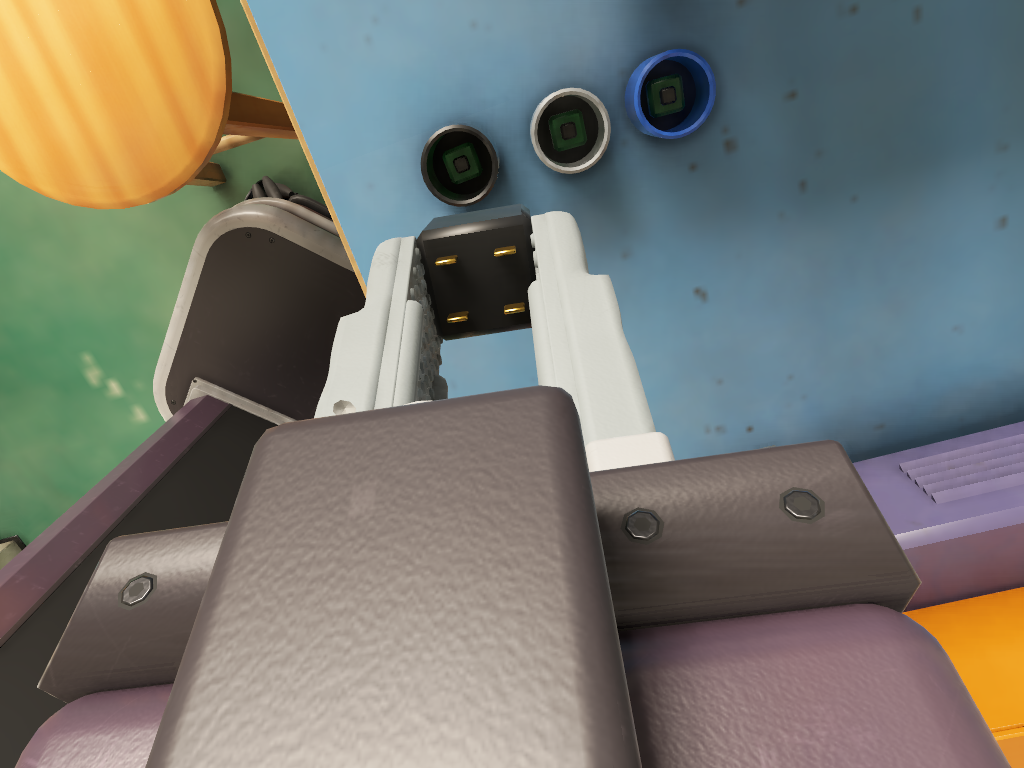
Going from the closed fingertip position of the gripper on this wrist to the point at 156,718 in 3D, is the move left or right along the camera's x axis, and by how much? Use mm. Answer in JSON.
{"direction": "left", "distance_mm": 29}

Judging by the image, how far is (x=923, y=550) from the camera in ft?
1.10

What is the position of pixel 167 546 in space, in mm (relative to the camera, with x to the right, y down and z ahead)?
(-44, 21, 77)

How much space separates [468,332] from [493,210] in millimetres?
34

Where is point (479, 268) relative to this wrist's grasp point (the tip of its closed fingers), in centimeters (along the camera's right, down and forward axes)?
(0.0, 0.1, -0.9)

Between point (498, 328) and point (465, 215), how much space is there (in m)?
0.03

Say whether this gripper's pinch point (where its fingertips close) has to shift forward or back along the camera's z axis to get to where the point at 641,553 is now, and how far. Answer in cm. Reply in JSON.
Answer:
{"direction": "back", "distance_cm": 8.9}

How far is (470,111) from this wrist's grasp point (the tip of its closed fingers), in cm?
20.9

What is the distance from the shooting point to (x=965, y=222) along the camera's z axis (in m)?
0.35

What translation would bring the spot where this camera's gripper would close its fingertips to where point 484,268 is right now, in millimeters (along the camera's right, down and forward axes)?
(1, 1, -9)

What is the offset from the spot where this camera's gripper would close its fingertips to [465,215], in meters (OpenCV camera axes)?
(-0.005, -0.016, 0.003)

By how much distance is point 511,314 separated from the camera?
0.15 metres

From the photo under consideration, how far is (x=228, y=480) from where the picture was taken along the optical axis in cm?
85.5

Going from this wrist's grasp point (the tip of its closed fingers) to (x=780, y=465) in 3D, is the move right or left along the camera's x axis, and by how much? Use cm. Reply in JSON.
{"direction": "right", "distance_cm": 3.9}

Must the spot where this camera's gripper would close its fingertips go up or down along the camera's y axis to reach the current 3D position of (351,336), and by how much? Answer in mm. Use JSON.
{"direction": "down", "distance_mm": 19}

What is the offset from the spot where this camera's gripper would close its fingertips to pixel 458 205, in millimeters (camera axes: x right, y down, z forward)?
(-21, -65, 164)

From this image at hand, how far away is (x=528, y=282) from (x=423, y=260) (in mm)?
26

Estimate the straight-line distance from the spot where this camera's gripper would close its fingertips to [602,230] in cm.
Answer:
21.5

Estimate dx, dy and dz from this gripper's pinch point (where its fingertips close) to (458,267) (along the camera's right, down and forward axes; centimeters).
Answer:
(-0.6, 0.0, -0.9)

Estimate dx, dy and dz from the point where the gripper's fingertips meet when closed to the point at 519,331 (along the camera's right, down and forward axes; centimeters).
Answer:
(1.2, -0.4, 22.4)
